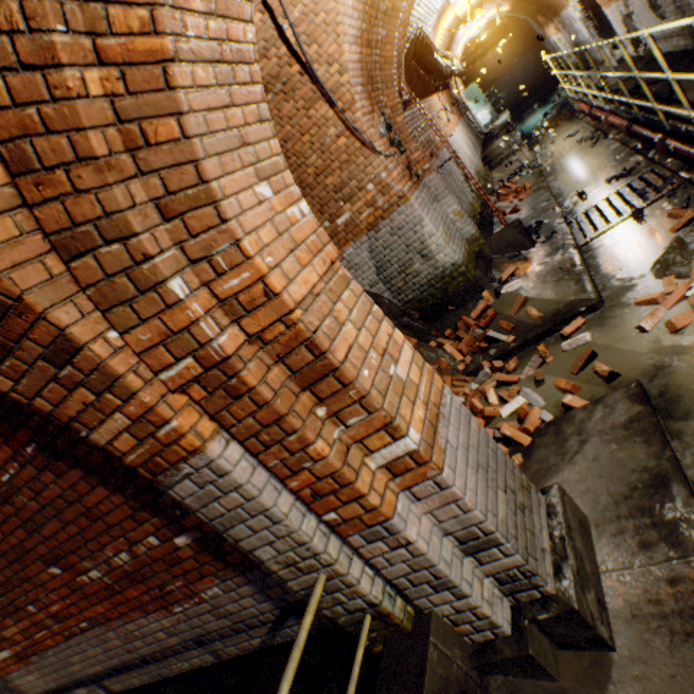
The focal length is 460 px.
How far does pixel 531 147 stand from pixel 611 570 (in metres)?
16.2

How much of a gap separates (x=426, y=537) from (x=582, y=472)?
5.74 ft

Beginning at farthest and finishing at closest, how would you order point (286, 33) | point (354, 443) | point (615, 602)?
point (286, 33) > point (615, 602) > point (354, 443)

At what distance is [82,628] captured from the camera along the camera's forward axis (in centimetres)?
416

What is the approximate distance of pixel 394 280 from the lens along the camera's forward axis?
24.2ft

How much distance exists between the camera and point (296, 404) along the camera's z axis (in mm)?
2206

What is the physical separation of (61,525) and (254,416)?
209 cm

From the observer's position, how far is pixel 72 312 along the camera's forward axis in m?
1.99

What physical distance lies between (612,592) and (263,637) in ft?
7.76

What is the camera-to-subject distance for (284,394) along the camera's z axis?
2183mm

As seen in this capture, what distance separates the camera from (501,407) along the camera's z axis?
5.14m

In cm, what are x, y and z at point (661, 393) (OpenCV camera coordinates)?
(266, 39, 368)

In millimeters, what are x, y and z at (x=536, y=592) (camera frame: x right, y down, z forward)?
(1059, 1352, 2554)

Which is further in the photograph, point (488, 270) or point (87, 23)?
point (488, 270)

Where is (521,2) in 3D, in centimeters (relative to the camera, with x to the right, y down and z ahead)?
(668, -1316, 1624)

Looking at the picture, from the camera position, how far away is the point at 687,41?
7.00m

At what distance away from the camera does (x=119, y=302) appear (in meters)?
2.01

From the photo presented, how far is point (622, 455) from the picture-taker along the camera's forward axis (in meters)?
3.36

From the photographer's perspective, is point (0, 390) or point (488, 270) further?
point (488, 270)

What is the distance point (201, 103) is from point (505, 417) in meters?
4.33

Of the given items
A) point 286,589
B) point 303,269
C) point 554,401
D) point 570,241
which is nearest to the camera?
point 303,269

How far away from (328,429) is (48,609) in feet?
11.2

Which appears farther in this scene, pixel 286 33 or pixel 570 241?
pixel 570 241
